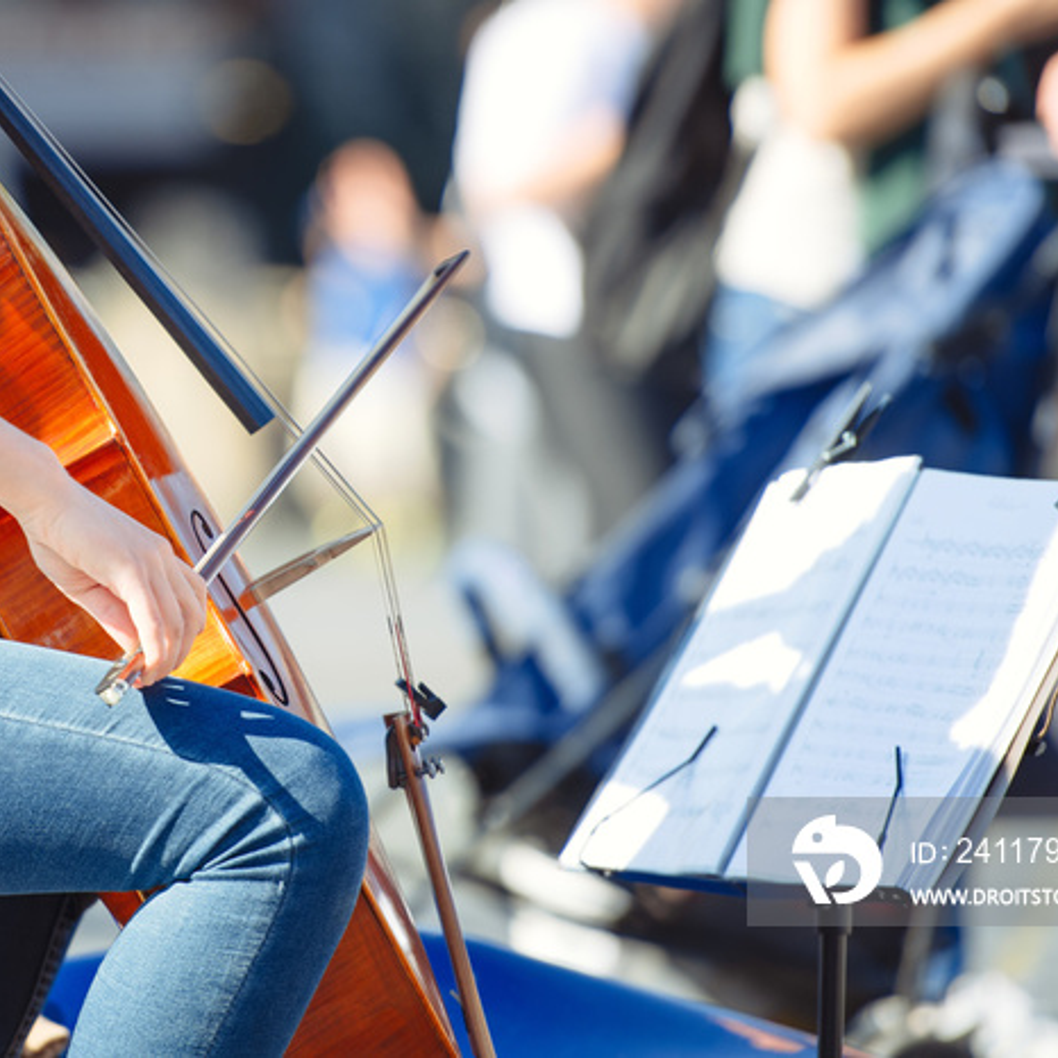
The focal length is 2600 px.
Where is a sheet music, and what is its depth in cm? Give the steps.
Position in the image: (743, 677)
Endpoints: (625, 868), (870, 464)
Apparent size = √((870 - 625)² + (868 - 464)²) = 472 px
Real size ≈ 29.0 cm
Distance = focal length × real size / apparent size = 2600 × 29.0 / 472 = 159.7 cm
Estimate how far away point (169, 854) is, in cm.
130.3
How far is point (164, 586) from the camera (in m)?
1.29
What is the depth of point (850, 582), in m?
1.56
